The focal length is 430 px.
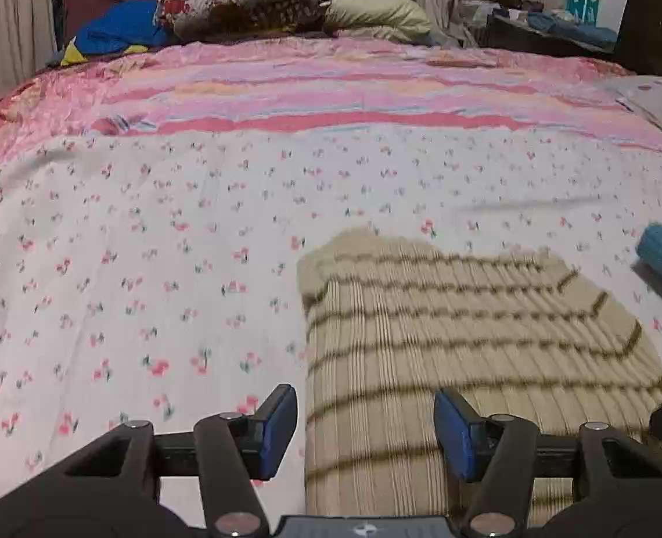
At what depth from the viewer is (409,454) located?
145mm

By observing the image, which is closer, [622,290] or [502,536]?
[502,536]

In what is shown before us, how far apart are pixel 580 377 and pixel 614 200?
35.7 centimetres

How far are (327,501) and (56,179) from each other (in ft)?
1.408

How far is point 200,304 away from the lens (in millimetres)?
284

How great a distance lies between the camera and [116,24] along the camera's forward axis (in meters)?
1.420

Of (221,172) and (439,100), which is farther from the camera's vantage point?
(439,100)

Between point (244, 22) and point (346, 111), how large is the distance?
1.107 metres

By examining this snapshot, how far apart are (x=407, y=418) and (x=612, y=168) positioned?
53.8 centimetres

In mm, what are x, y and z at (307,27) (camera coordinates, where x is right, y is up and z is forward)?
(-107, 939, 1506)

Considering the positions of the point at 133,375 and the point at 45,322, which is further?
the point at 45,322

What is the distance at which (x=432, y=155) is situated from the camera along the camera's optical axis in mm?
475

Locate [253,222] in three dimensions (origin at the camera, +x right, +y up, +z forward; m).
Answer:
(-0.067, 0.040, 0.370)

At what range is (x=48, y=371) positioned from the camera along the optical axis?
0.757ft

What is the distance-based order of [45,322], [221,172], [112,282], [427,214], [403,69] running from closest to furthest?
[45,322], [112,282], [427,214], [221,172], [403,69]

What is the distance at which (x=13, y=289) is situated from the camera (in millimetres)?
289

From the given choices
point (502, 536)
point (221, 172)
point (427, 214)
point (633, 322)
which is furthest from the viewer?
point (221, 172)

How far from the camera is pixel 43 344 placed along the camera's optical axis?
24.8cm

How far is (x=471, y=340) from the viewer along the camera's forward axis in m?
0.190

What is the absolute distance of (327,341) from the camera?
0.652 ft

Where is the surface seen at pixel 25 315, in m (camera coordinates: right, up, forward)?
(-0.234, -0.031, 0.269)

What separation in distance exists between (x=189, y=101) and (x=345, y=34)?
3.334 feet

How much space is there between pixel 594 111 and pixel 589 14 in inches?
45.15
